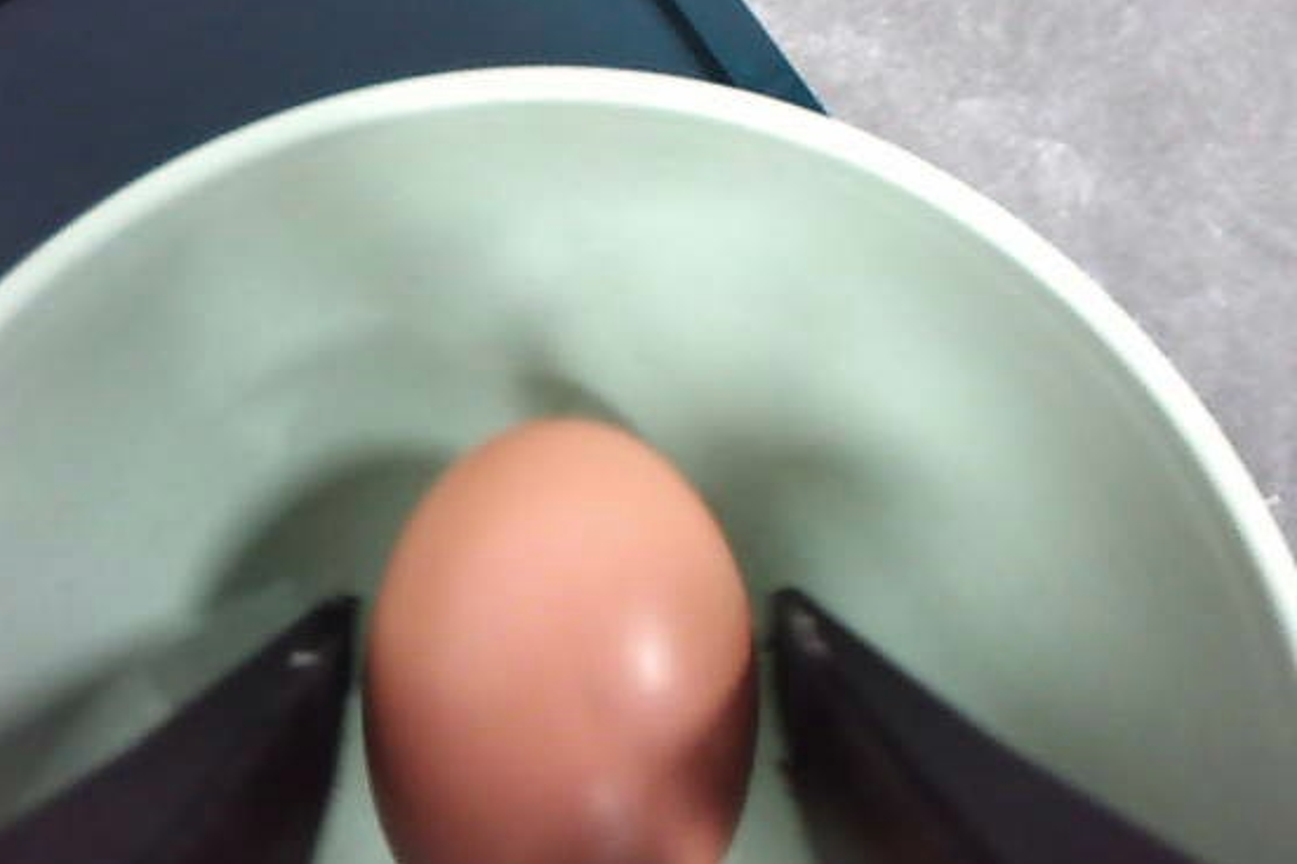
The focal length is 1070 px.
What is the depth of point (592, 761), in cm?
9.4
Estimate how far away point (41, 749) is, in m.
0.109
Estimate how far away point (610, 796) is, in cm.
9.4
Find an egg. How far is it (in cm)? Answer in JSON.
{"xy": [561, 688], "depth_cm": 9.7}
